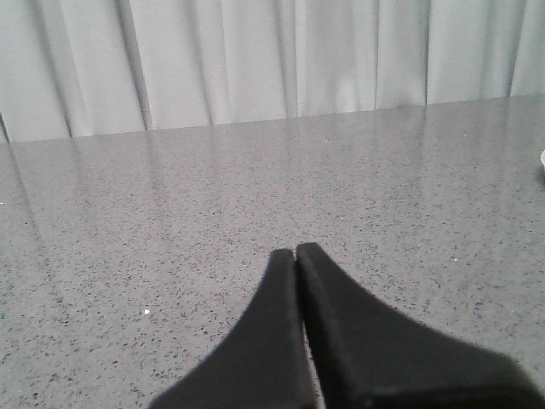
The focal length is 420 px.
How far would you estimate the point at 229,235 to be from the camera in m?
0.37

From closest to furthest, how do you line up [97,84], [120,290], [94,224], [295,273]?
[295,273]
[120,290]
[94,224]
[97,84]

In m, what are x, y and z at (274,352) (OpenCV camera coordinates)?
(0.002, 0.025, 0.063)

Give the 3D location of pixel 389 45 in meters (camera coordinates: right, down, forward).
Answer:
(0.214, -0.232, 0.708)

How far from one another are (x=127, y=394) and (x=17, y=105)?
2.029 ft

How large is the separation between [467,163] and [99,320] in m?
0.41

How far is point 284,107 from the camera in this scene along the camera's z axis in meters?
0.73

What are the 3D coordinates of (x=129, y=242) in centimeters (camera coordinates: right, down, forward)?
(-11.6, 5.1, 36.9)

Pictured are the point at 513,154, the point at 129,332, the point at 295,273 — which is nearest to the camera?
the point at 295,273

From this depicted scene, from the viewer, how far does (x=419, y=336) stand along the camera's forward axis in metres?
0.07

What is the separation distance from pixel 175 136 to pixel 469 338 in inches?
20.89

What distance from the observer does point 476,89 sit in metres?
0.74

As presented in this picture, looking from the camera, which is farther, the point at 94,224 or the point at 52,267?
the point at 94,224

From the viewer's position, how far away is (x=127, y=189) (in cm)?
48.6

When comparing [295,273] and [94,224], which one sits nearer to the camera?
[295,273]

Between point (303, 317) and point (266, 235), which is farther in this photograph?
point (266, 235)

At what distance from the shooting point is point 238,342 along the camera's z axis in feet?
0.22

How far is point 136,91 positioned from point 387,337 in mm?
699

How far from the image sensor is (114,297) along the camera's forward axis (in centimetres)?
29.6

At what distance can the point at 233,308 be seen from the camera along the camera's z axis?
0.904 ft

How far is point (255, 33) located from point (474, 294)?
1.769 ft

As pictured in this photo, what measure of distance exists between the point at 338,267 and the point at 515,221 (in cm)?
31.8

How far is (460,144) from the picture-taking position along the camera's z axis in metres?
0.54
